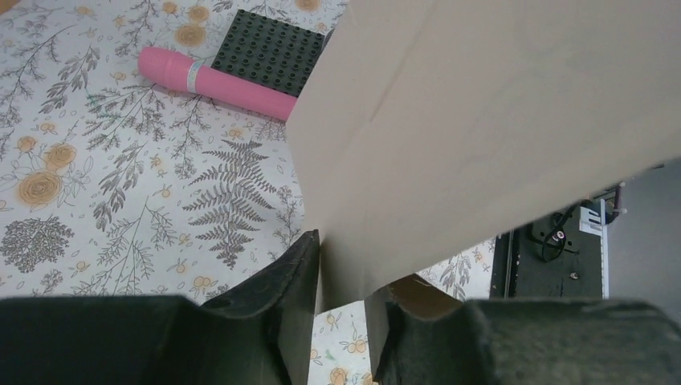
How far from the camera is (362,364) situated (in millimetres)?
363

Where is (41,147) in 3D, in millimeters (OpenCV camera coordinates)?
(-336, -54, 382)

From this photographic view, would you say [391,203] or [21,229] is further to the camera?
[21,229]

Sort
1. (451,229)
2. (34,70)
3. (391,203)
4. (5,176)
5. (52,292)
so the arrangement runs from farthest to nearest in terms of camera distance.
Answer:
(34,70), (5,176), (52,292), (391,203), (451,229)

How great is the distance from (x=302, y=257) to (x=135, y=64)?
45.3cm

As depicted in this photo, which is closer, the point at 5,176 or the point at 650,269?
the point at 5,176

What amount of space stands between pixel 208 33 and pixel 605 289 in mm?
630

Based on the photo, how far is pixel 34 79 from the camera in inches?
16.05

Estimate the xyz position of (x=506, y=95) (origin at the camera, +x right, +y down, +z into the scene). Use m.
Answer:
(0.035, -0.022, 0.074)

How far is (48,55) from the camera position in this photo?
0.421 m

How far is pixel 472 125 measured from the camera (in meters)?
0.080

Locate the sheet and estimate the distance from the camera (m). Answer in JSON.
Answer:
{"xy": [482, 120], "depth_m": 0.078}

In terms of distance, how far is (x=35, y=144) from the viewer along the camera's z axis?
382mm

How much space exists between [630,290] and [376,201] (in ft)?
1.675

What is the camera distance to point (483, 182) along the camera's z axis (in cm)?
7.6

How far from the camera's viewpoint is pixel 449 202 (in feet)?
0.276

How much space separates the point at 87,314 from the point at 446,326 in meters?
0.037

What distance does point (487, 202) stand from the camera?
7.4cm
